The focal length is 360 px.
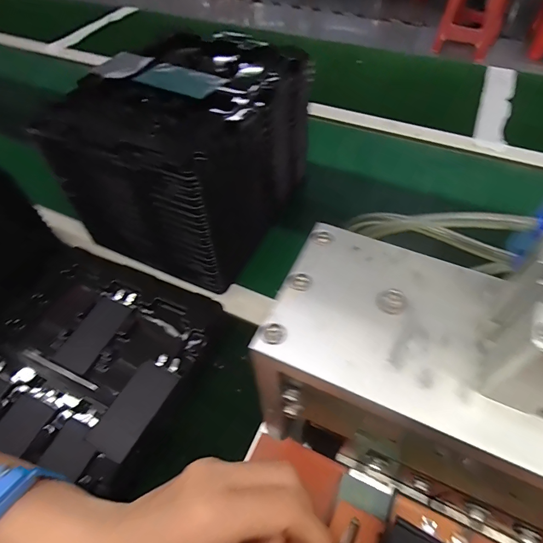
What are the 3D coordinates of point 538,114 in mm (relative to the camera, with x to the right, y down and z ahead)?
(431, -253, 588)

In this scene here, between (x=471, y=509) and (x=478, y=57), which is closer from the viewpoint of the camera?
(x=471, y=509)

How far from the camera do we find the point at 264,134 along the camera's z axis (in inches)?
16.75

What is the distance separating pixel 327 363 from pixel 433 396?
0.041 metres

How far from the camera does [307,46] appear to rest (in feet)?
2.443

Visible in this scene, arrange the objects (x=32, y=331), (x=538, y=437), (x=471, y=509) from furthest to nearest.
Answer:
(x=32, y=331) → (x=471, y=509) → (x=538, y=437)

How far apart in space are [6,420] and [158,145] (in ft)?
0.973

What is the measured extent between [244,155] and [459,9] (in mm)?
2451

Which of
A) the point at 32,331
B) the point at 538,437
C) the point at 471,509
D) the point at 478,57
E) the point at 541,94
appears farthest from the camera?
the point at 478,57

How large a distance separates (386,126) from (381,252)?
1.748 ft

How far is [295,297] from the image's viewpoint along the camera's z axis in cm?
16.4

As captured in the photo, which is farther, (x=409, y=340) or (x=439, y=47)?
(x=439, y=47)

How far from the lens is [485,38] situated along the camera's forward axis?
207.9 centimetres

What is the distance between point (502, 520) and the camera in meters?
0.197

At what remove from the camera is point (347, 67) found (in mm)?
793

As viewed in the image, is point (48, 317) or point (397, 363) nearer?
point (397, 363)

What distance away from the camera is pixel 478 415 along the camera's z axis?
0.135m

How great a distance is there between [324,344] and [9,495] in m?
0.212

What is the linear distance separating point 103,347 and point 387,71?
80.7 cm

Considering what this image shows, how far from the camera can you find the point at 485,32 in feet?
6.752

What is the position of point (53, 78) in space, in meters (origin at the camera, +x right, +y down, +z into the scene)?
(-0.541, -0.480, 0.905)

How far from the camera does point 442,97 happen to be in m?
0.835

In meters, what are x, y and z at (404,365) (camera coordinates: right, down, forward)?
(0.053, 0.038, 0.146)
